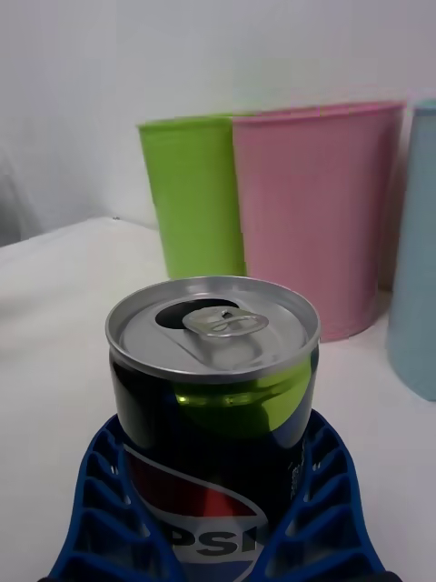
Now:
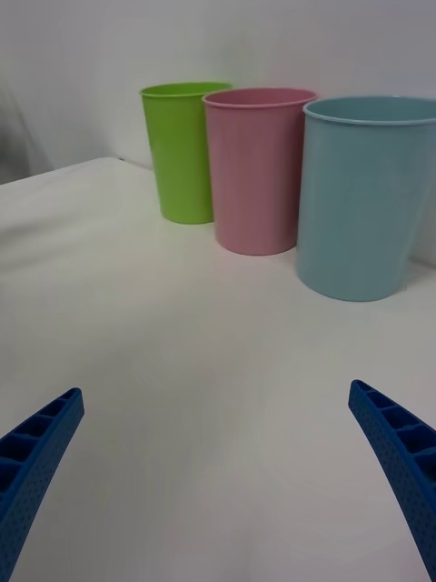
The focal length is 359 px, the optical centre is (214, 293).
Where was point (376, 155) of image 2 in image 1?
out of view
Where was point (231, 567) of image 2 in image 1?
out of view
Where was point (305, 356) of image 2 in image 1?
out of view
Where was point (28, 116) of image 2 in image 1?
[17, 181]
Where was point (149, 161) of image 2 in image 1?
[152, 218]
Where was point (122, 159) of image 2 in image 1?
[118, 218]
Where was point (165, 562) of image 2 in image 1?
out of view
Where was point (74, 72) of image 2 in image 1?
[62, 127]
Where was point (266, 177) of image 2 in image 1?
[338, 225]
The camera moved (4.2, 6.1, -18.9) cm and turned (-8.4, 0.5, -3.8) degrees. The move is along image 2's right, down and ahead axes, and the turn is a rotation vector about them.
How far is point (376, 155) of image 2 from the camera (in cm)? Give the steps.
Match in image 1: out of view, so can't triangulate
Estimated depth ≈ 35.6 cm
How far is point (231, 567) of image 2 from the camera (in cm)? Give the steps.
Match in image 1: out of view, so can't triangulate
Estimated depth ≈ 24.5 cm
